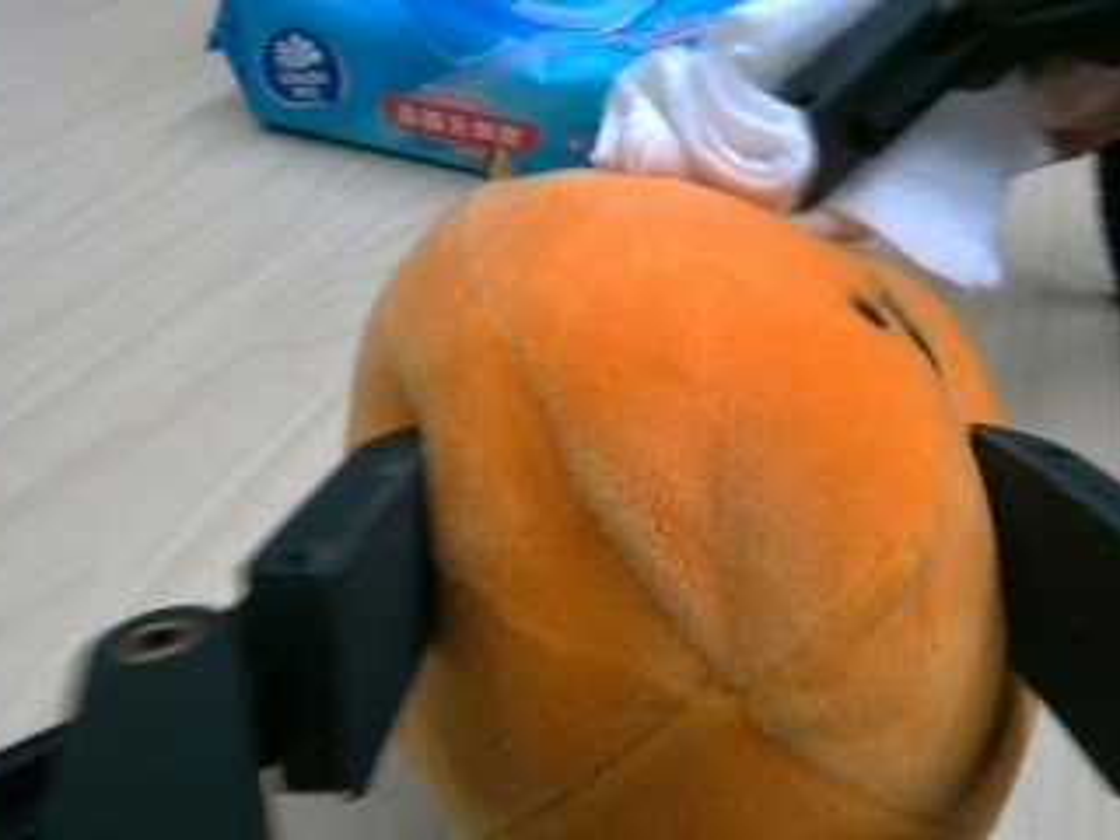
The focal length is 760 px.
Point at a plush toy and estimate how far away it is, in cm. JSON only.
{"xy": [691, 509], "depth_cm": 7.3}
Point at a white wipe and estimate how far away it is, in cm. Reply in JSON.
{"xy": [719, 113], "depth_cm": 11.4}
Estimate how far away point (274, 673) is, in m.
0.064
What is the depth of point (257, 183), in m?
0.280
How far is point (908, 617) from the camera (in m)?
0.074
